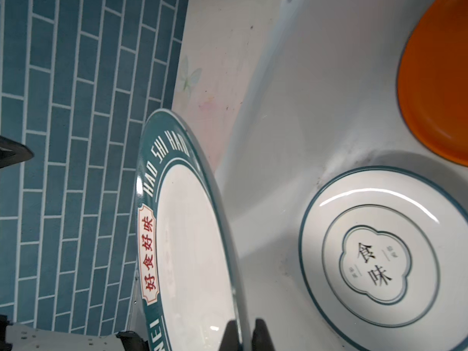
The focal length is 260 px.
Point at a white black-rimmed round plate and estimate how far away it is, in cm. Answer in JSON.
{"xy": [395, 268], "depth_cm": 26.0}
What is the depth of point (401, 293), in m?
0.256
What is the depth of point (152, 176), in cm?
17.2
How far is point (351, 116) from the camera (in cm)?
29.0
